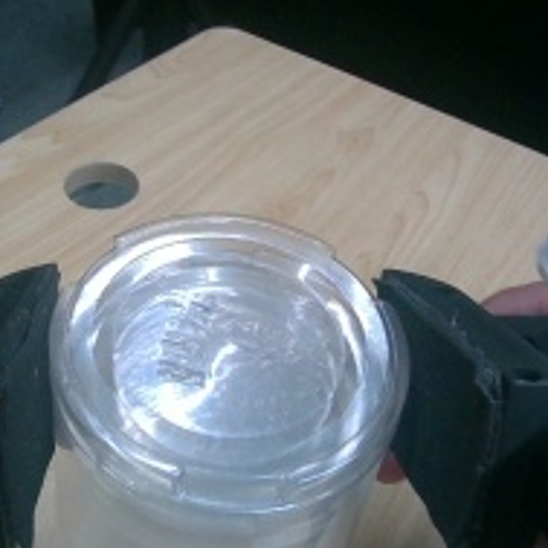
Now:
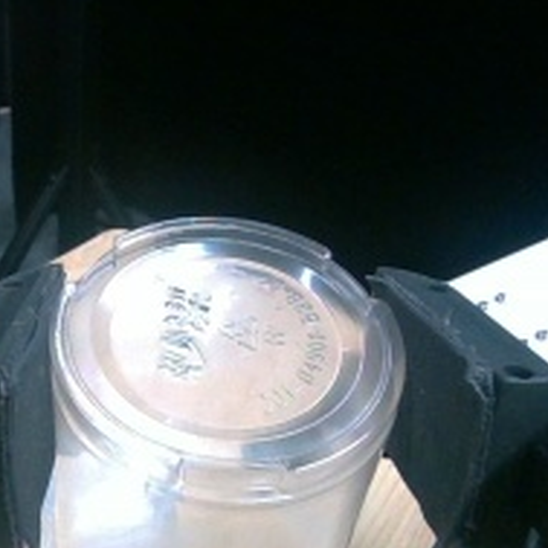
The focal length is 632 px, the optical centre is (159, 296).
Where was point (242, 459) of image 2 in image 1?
moved
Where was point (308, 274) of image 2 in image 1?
moved
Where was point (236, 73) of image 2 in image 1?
out of view
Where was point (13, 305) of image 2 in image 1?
on the gripper
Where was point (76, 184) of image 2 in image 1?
out of view
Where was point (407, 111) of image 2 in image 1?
out of view
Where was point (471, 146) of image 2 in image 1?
out of view
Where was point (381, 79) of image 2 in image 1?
out of view
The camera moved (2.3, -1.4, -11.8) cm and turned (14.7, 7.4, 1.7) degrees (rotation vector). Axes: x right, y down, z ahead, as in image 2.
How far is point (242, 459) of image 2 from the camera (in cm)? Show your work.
In image 1: it moved, so can't triangulate
Depth by eye ~ 7.9 cm
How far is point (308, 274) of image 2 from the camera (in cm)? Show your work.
In image 1: it moved, so can't triangulate
Depth by eye ~ 10.4 cm
